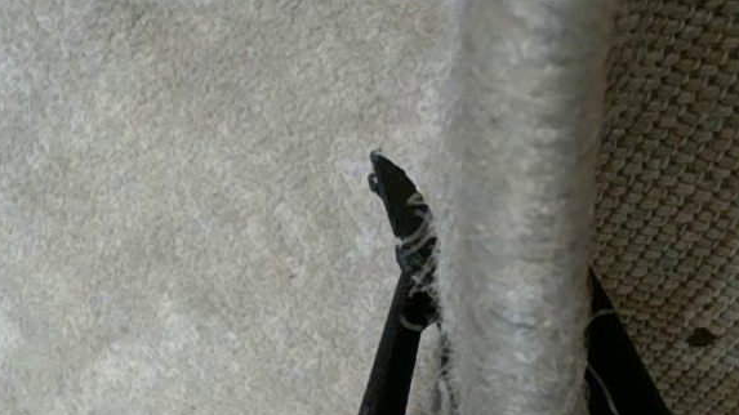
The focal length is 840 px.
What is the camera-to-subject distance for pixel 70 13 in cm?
29.9

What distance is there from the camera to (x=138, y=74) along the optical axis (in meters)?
0.301

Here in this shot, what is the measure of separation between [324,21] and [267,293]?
110 mm

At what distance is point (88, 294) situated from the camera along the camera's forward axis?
358mm

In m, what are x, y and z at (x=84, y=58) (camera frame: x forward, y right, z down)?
(0.306, -0.099, -0.051)

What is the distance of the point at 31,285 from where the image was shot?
36.5 centimetres

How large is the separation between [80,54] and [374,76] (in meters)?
0.109

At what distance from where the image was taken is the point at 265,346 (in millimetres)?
337

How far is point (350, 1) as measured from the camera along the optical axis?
262mm

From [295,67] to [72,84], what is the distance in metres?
0.089

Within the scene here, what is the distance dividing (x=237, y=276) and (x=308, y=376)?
0.050 meters

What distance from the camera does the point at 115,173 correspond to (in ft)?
1.060

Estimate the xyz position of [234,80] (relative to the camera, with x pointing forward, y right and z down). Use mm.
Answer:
(288, -45, -42)

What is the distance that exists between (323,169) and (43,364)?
186 millimetres

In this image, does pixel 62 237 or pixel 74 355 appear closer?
pixel 62 237

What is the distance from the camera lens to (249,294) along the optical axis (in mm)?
328

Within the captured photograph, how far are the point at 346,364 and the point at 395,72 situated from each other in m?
0.120

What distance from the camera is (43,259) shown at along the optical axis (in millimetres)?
356

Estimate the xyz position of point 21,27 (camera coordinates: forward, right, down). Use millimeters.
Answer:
(309, -121, -62)
